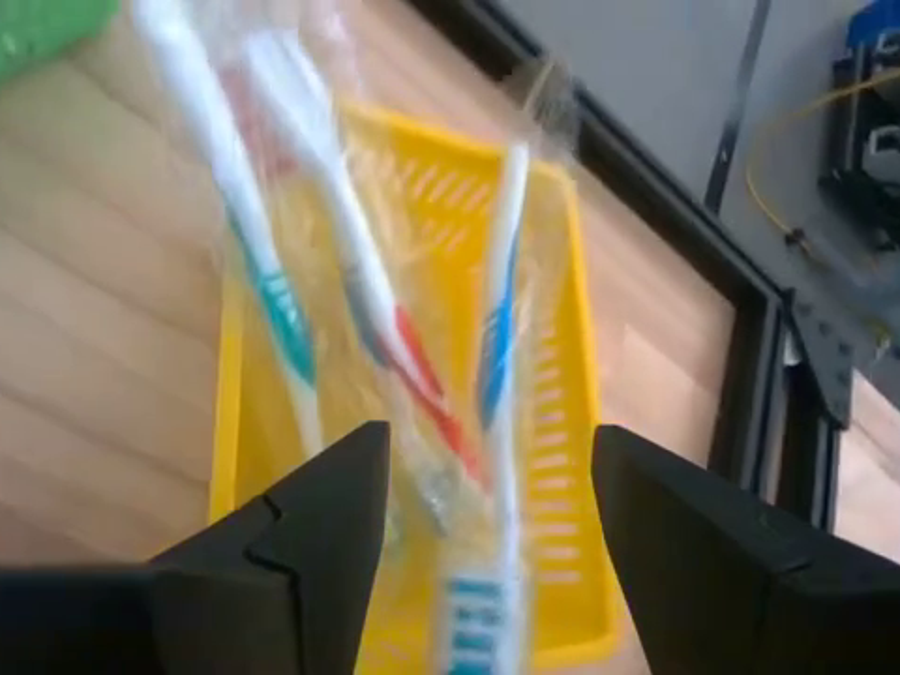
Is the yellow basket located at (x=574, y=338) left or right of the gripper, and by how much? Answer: 1.2 inches right.
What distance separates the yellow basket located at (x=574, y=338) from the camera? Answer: Approx. 7.7 inches.
